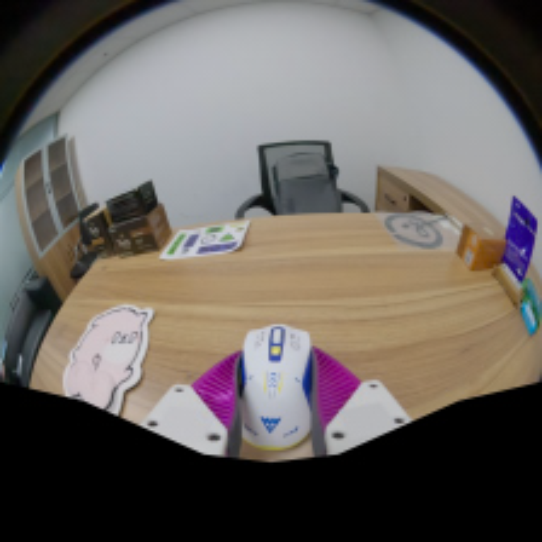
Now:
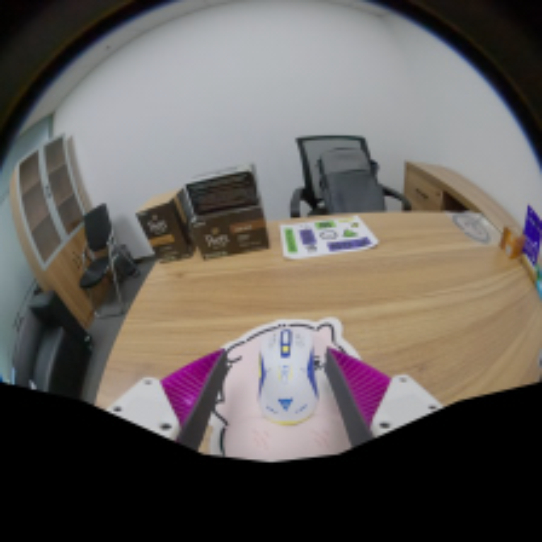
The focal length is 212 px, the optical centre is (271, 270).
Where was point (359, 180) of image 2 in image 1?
[314, 185]
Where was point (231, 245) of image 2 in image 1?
[133, 247]
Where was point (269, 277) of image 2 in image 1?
[143, 273]
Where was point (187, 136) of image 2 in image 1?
[169, 144]
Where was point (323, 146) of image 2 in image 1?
[283, 152]
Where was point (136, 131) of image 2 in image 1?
[126, 138]
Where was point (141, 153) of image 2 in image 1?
[130, 158]
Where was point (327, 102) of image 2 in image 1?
[301, 108]
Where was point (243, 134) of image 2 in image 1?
[218, 142]
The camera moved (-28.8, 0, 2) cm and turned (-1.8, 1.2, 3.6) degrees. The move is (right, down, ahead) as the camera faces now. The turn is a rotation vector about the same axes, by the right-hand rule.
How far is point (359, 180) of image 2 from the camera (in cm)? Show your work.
Same point in image 1: (314, 185)
Lens distortion: too large to triangulate
Depth ≈ 95.0 cm
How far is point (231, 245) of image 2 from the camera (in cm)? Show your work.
Same point in image 1: (133, 247)
Lens distortion: too large to triangulate
Depth ≈ 43.4 cm
